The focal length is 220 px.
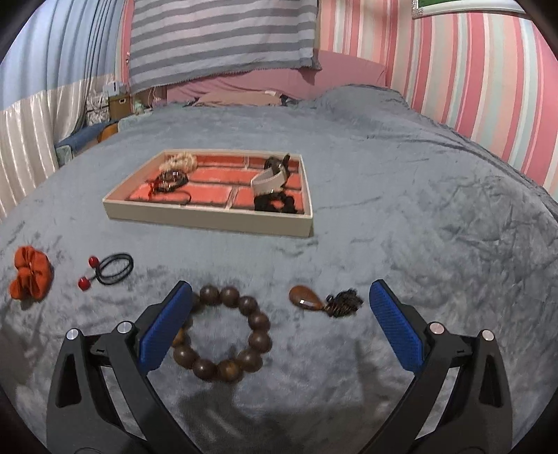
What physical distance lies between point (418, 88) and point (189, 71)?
1856 mm

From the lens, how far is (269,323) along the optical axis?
18.0cm

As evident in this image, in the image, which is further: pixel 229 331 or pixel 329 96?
pixel 329 96

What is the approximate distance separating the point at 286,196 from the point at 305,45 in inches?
65.47

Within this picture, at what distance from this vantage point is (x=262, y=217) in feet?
0.877

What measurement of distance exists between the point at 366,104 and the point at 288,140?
32.35 inches

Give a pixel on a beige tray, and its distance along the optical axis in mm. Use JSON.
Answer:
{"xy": [209, 218], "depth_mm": 271}

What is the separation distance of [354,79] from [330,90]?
1.132 ft

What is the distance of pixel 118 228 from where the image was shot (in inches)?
10.40

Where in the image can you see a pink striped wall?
(488, 87)

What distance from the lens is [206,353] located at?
0.153m

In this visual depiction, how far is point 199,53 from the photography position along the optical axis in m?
1.321

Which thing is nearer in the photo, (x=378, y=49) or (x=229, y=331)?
(x=229, y=331)

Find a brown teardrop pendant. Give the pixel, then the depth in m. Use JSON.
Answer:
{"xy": [305, 298], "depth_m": 0.204}

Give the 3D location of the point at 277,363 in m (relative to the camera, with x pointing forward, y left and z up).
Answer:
(0.154, 0.001, -0.119)

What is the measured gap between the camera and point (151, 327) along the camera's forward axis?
0.218 ft

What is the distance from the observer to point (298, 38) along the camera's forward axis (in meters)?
1.292

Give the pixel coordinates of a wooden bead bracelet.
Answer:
(223, 337)

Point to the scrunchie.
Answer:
(30, 278)

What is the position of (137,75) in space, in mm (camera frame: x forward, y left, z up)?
(1342, 1329, 1374)

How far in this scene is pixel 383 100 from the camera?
1246 millimetres

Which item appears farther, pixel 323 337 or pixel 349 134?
pixel 349 134
